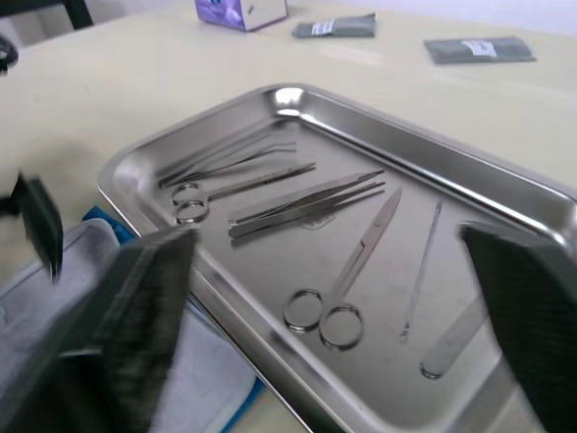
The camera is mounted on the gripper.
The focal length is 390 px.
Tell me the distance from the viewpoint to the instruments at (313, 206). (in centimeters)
26.3

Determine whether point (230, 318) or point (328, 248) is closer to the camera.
point (230, 318)

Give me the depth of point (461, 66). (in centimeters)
43.3

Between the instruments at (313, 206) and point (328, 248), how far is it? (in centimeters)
3.8

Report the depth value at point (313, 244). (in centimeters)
24.0

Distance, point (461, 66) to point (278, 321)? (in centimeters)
38.5

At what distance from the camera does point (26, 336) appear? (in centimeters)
21.4

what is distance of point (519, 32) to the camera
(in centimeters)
50.3

